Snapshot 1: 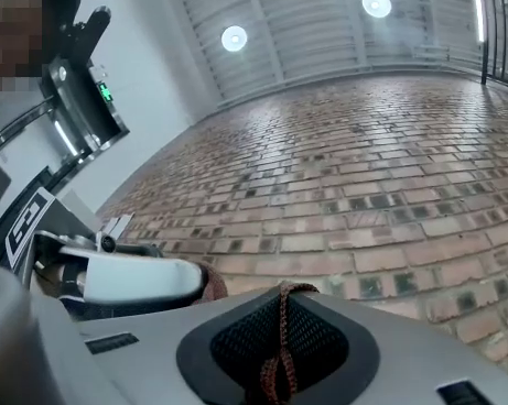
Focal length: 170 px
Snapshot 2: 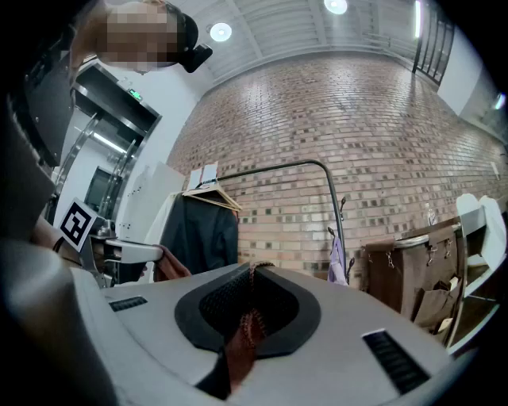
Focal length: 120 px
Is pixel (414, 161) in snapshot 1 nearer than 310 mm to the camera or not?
No.
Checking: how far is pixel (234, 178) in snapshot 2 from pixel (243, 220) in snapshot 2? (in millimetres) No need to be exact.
415
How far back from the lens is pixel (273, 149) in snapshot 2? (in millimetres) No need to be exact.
1033
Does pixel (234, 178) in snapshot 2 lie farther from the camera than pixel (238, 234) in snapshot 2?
Yes.
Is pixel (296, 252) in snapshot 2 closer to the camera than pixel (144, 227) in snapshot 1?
Yes.
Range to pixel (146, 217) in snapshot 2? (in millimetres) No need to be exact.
983
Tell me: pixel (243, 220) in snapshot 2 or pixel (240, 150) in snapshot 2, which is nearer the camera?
pixel (243, 220) in snapshot 2
